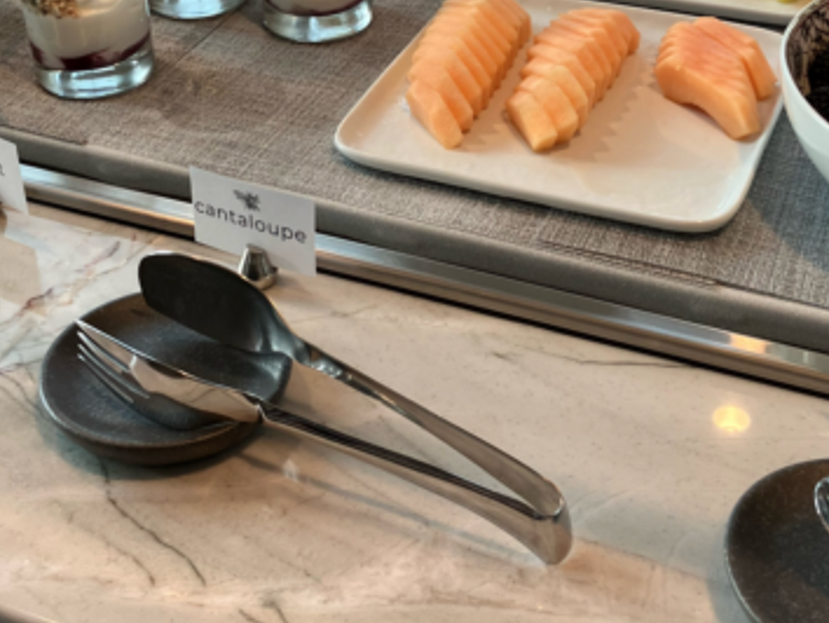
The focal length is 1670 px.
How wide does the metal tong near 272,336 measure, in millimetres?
about 41 mm

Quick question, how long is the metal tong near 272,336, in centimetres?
about 26.1 cm

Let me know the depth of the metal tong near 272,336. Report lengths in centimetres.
about 83.8 cm

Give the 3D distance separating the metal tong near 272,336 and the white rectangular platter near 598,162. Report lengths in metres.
about 0.212 m

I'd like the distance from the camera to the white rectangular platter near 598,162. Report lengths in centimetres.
about 91.7 cm

